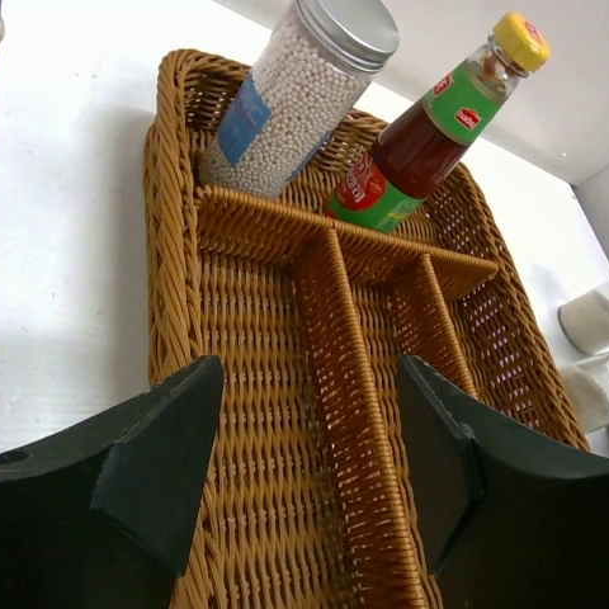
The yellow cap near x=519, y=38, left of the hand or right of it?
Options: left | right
right

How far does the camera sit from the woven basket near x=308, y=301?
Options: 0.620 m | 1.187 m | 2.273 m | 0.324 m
0.324 m

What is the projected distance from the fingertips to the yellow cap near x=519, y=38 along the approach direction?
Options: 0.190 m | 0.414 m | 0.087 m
0.190 m

